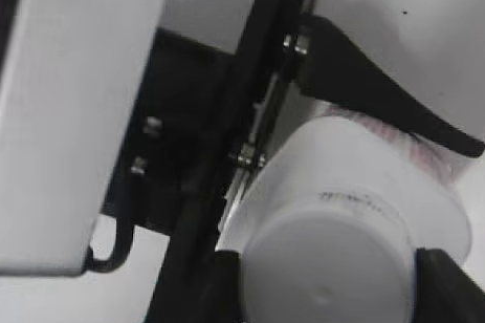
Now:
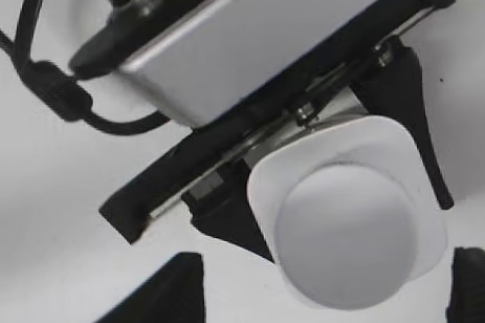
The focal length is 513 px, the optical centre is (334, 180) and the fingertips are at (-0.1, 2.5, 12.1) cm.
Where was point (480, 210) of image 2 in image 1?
out of view
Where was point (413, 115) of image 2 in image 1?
[368, 85]
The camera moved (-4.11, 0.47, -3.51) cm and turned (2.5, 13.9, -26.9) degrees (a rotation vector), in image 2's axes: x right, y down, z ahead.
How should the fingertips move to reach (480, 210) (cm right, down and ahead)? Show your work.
In image 1: out of view, so can't triangulate
Estimated depth ≈ 26.0 cm
Right of the camera = (x - centre x) · depth / focal length = (480 - 334) · 26.0 / 513 = 7.4 cm
Down from the camera = (y - centre y) · depth / focal length = (210 - 180) · 26.0 / 513 = 1.5 cm
From the fingertips = (right, down, depth) - fingertips = (7.4, 1.5, 26.0) - (-0.1, 2.5, 12.1) = (7.5, -1.0, 13.9) cm
If I closed now, would that point be between the fingertips? no
